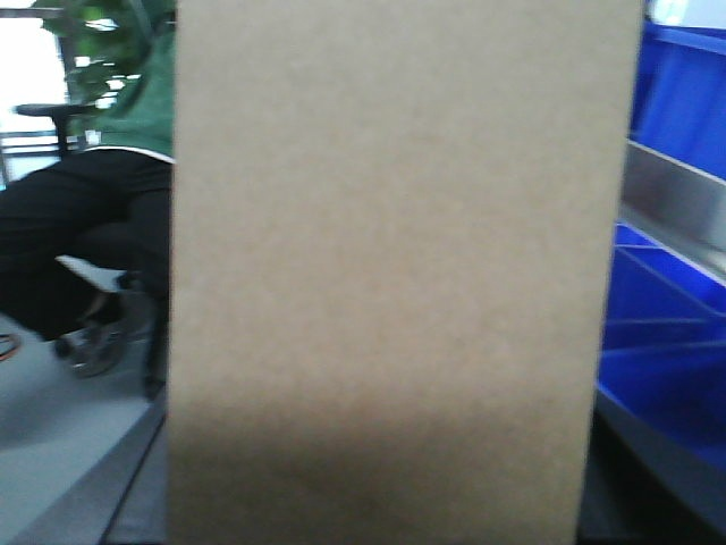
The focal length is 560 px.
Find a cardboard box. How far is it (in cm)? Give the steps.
Location: (397, 273)
Edges: (172, 266), (606, 277)
Apparent span = √((606 - 172)² + (277 - 266)²) = 434 px
True span ≈ 5.4 cm
Distance = focal length × true span / apparent span = 560 × 5.4 / 434 = 7.0 cm
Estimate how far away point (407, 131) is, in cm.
6.8
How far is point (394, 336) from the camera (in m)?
0.071
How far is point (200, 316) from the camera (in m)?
0.071
